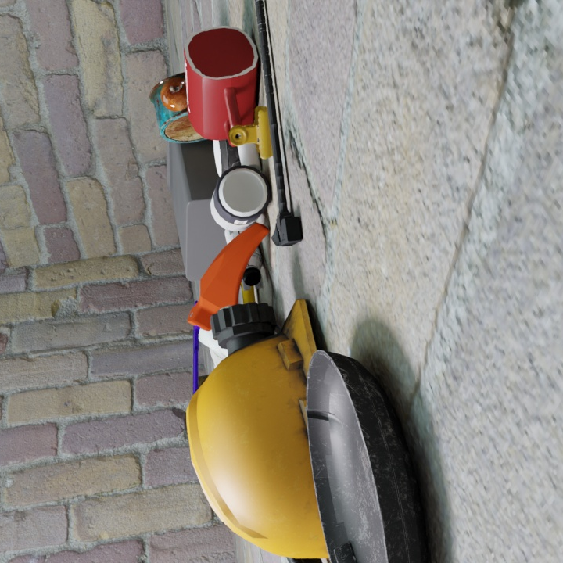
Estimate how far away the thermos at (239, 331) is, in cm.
94.8
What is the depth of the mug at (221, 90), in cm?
82.2
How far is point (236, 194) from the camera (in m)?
0.842
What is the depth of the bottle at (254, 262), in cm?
97.4
